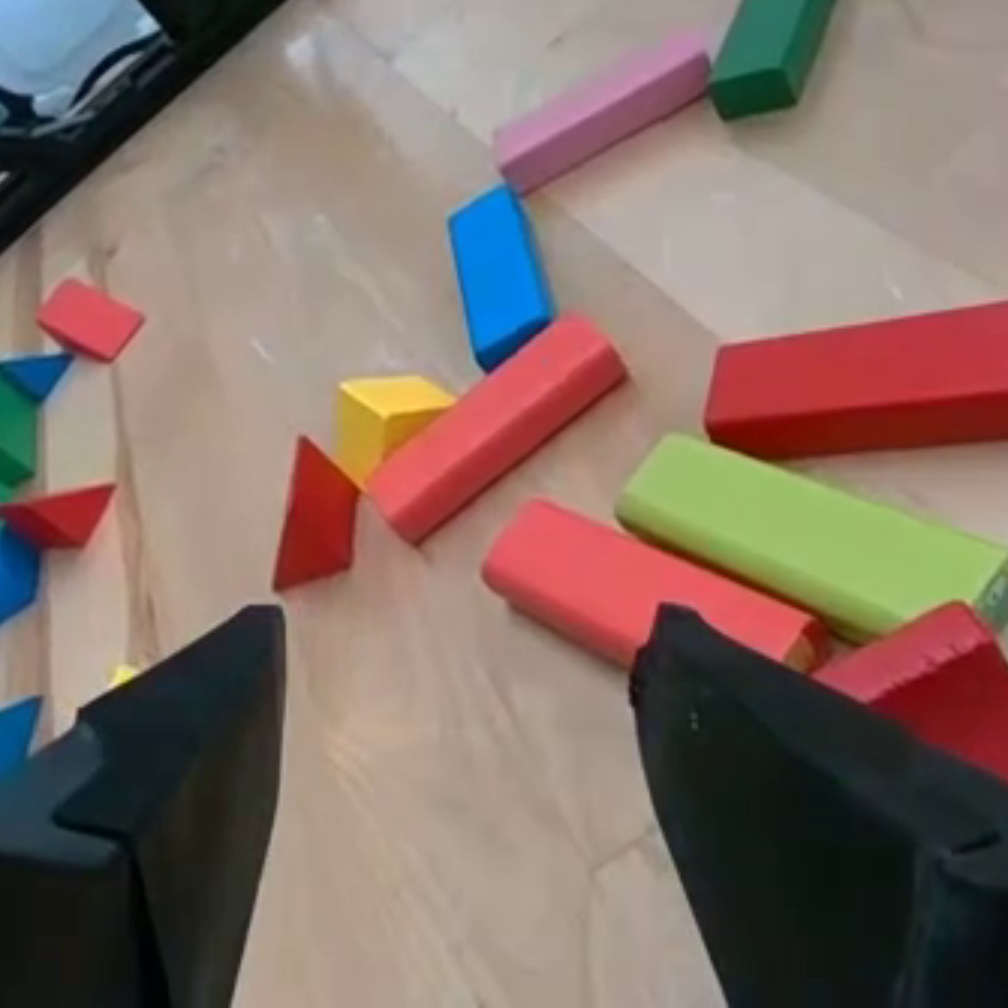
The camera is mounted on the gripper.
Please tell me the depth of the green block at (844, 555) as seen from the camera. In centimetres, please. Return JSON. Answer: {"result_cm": 18.6}
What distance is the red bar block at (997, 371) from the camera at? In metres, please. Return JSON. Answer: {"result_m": 0.189}
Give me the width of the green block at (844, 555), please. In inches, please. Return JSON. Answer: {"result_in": 1.0}
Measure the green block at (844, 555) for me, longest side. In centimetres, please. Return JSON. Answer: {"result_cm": 7.8}
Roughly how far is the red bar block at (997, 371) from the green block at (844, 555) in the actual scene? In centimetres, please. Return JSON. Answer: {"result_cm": 4.8}
